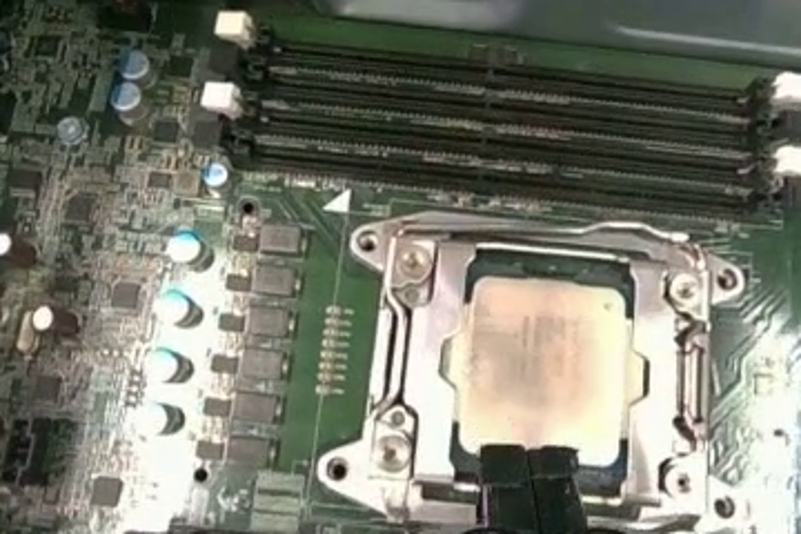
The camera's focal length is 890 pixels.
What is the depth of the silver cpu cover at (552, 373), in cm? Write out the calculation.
Actual size ≈ 8.2 cm
Edges: (373, 364), (706, 381)
Apparent size = sqrt((706 - 373)^2 + (381 - 364)^2) = 333 px
Depth = focal length * actual size / apparent size = 890 * 8.2 / 333 = 21.9 cm
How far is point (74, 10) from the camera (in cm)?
24.5
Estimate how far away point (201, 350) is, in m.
0.217
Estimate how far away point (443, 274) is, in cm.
22.0
